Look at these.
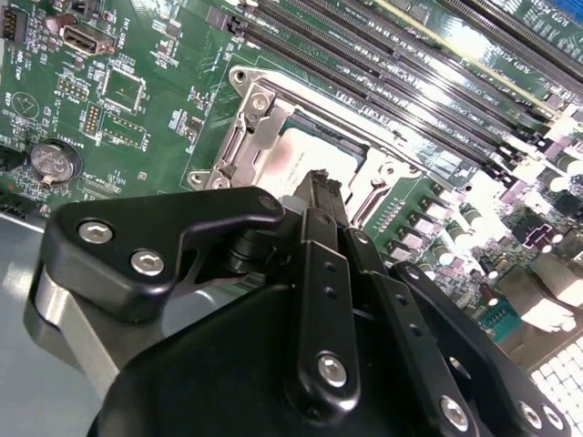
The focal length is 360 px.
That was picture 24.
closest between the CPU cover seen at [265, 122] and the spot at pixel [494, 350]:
the spot at pixel [494, 350]
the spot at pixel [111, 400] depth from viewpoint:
5.4 centimetres
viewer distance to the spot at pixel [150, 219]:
8.5 centimetres
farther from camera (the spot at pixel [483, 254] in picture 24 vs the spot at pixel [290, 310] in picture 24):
the spot at pixel [483, 254] in picture 24
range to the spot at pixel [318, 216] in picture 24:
12.8 centimetres
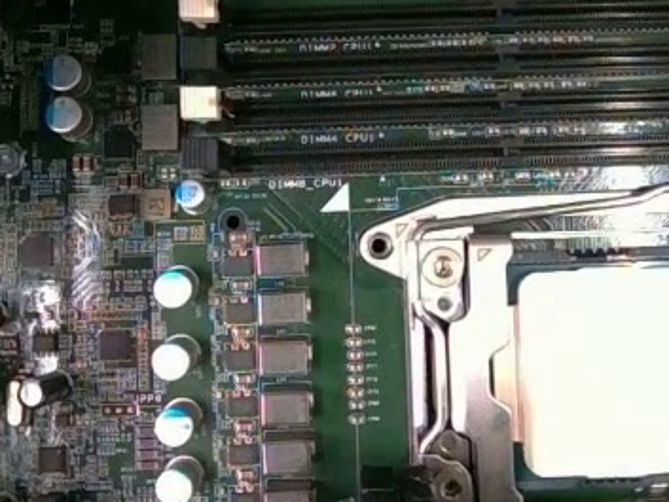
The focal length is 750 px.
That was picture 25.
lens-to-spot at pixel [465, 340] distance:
15.9 centimetres
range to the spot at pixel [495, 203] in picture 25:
16.3 centimetres
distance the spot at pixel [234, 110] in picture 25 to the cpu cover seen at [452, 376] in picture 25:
7.3 centimetres
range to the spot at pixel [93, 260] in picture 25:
16.5 centimetres
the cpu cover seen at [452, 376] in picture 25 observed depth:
16.0 centimetres
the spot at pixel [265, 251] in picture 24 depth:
11.3 centimetres
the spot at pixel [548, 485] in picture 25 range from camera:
16.1 centimetres
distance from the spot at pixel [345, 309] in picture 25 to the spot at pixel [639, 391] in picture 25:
6.4 centimetres
